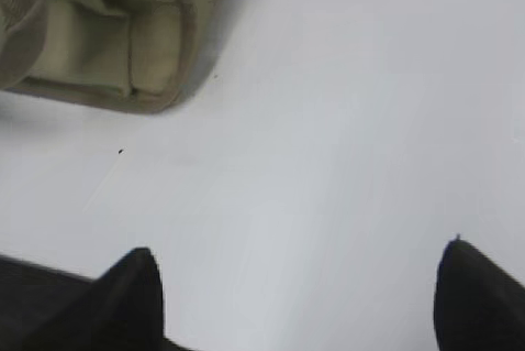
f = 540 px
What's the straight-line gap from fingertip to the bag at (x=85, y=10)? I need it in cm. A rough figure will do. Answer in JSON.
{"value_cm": 24}
